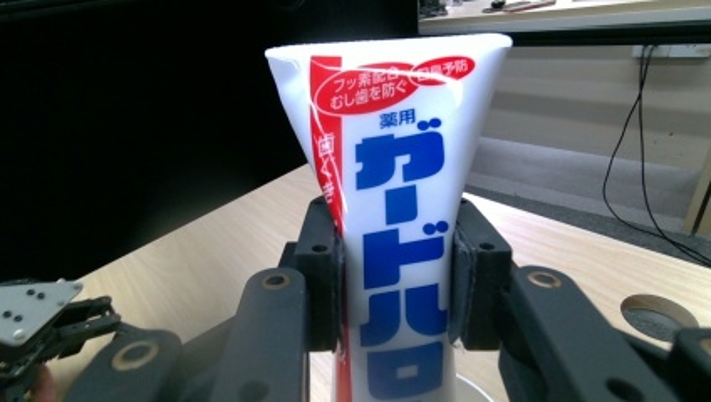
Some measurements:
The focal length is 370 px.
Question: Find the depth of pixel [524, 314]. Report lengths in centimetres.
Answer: Pixel [524, 314] sits 6.5 centimetres from the camera.

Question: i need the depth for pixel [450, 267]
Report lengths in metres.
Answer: From the lens, pixel [450, 267] is about 0.086 metres away.

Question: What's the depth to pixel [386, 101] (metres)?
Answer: The camera is separated from pixel [386, 101] by 0.076 metres.

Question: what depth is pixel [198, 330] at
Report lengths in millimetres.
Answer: Measured from the camera, pixel [198, 330] is 384 millimetres away.

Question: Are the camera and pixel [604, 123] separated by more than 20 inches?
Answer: Yes.

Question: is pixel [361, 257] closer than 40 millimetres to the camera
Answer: No.

